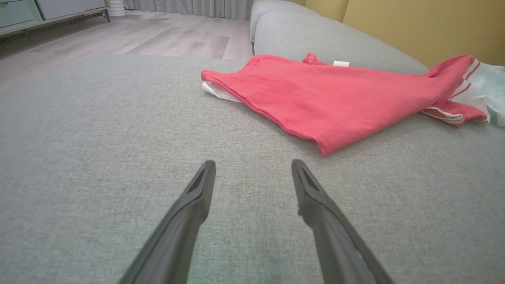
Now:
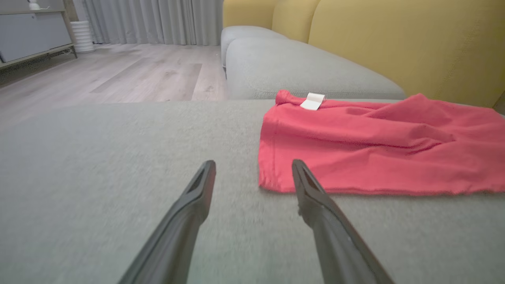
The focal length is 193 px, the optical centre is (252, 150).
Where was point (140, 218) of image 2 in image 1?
[197, 128]
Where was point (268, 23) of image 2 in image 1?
[302, 0]
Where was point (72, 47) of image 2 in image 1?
[105, 11]
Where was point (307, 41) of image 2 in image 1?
[341, 20]
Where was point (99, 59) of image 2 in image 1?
[130, 25]
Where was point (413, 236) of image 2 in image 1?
[423, 170]
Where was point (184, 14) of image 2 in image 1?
out of view
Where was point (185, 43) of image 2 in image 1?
[214, 15]
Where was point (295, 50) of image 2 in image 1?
[329, 27]
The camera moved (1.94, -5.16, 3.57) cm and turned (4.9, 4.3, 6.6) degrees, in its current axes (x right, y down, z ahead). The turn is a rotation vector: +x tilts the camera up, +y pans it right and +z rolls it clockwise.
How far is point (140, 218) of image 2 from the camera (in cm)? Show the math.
In image 1: (197, 128)
Lens distortion: small
Without the rotation = (197, 128) rotated by (-4.9, -4.3, -6.6) degrees = (180, 152)
Shift in y = 152 − 218 = -66 px
Pixels from centre = 152 − 150 = 2 px
Depth = (focal length × move down − pixels from centre × move ahead) ÷ shift = (193 × (-5.16) − 2 × 3.57) ÷ (-66) = (-995.88 − 7.14) ÷ (-66) = -1003.02 ÷ (-66) = 15.2 cm
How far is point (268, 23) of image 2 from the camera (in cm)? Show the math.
In image 1: (302, 0)
Lens distortion: small
Without the rotation = (302, 0) rotated by (-4.9, -4.3, -6.6) degrees = (269, 23)
Shift in x = 269 − 268 = 1 px, too small to triangulate
Depth ≈ 234.7 cm
